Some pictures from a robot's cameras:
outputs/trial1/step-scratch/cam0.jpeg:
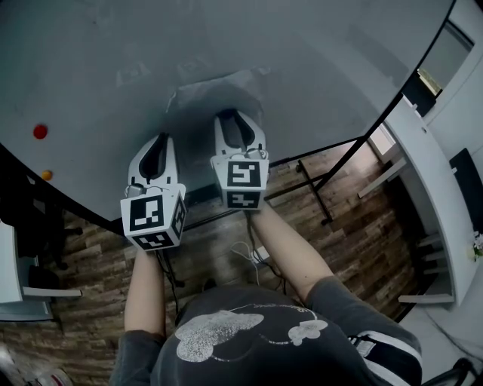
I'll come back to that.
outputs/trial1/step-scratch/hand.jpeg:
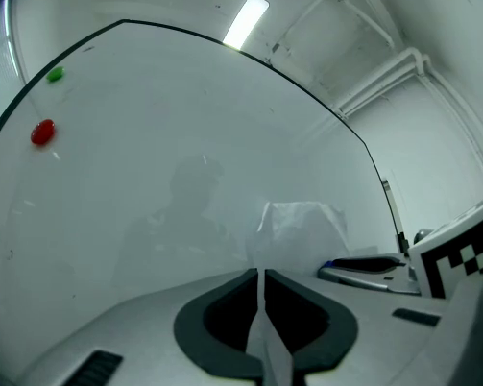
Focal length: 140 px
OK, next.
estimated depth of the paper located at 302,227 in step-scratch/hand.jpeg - 17.8 cm
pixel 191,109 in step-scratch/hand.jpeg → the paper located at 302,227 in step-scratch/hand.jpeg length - 21.2 cm
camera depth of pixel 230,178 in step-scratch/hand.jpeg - 15.8 cm
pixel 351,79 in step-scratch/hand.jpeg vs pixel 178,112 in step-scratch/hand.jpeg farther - pixel 351,79 in step-scratch/hand.jpeg
